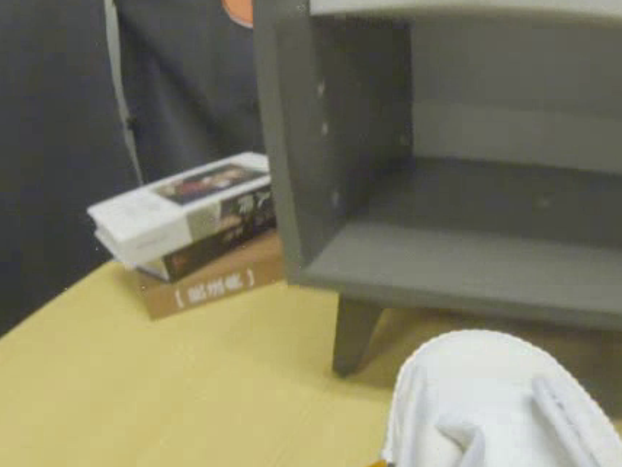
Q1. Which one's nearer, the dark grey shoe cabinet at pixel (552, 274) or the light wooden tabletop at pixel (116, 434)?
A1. It's the dark grey shoe cabinet.

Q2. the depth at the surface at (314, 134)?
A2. Maybe 12.3 inches.

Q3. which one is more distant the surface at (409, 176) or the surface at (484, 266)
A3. The surface at (409, 176) is the more distant one.

